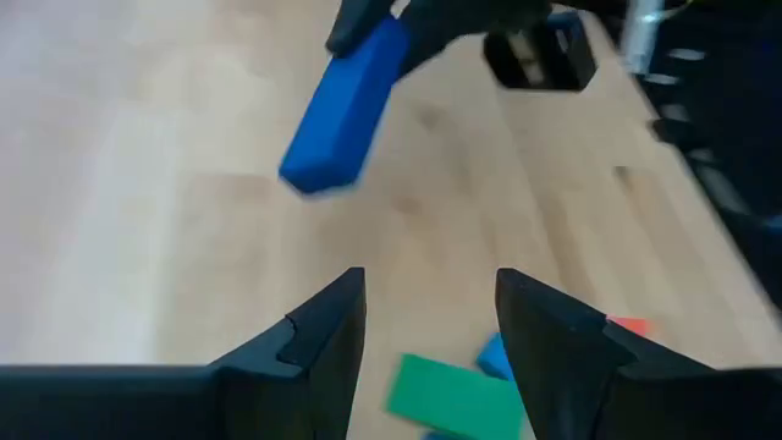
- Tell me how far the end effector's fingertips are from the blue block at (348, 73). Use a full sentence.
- The blue block at (348, 73) lies roughly 78 mm from the fingertips.
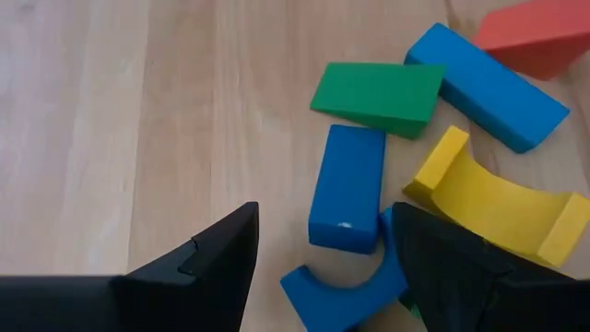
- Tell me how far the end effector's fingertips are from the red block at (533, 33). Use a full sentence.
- The red block at (533, 33) lies roughly 133 mm from the fingertips.
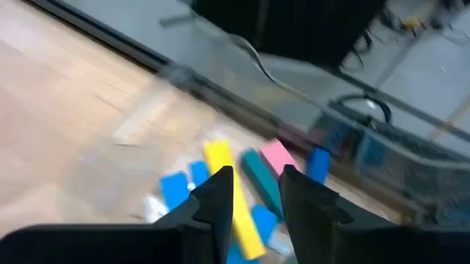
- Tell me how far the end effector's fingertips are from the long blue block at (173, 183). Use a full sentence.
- The long blue block at (173, 183) lies roughly 132 mm from the fingertips.
